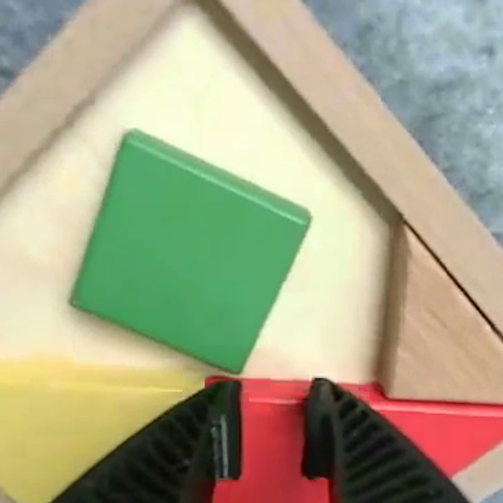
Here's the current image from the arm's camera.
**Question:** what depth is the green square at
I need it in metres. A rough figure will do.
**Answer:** 0.11 metres

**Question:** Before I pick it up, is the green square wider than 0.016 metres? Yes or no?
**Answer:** yes

